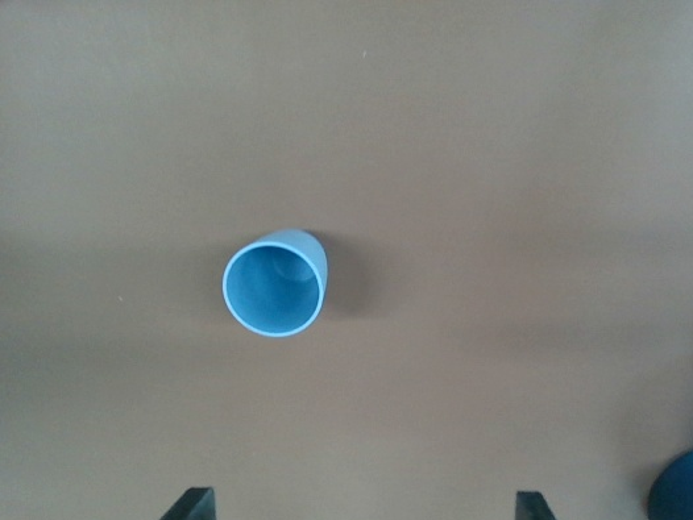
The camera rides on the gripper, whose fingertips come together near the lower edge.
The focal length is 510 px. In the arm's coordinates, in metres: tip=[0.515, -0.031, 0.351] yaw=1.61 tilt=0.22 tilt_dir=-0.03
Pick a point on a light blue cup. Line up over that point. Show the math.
Light blue cup: pixel (276, 277)
Spot straight below the gripper: (394, 259)
Gap right in the picture ≈ -0.114 m
Gap up in the picture ≈ -0.014 m
Picture right, in the arm's axes = (cos(yaw), sin(yaw)) = (cos(1.61), sin(1.61)) = (-0.039, 0.999)
Picture up, in the arm's axes = (-sin(yaw), cos(yaw)) = (-0.999, -0.039)
Move = gap right × picture right + gap up × picture up = -0.114 × (-0.039, 0.999) + (-0.014) × (-0.999, -0.039) = (0.018, -0.113) m
Target = tip + move = (0.515, -0.031) + (0.018, -0.113) = (0.533, -0.144) m
Length of the move = √(0.018² + (-0.113)²) = 0.114 m
Already lined up (within 0.02 m)? 0.114 ≥ 0.02, so no
